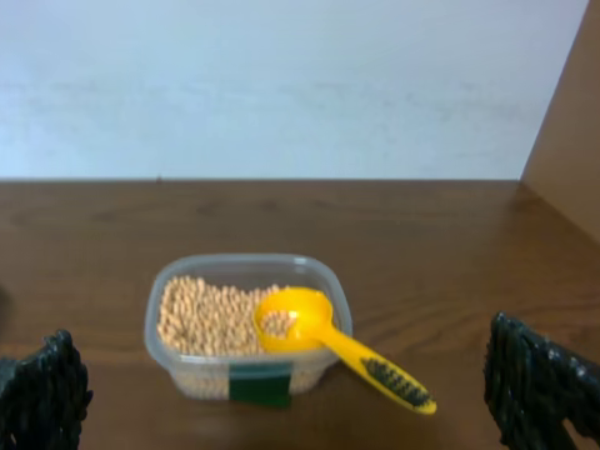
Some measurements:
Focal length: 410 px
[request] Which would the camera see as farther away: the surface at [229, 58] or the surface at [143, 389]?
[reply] The surface at [229, 58].
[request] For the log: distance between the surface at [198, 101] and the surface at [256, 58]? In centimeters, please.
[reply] ~10.2 centimetres.
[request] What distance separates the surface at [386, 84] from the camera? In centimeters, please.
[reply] ~60.2 centimetres.
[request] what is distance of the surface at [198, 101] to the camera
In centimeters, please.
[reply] ~56.3 centimetres.
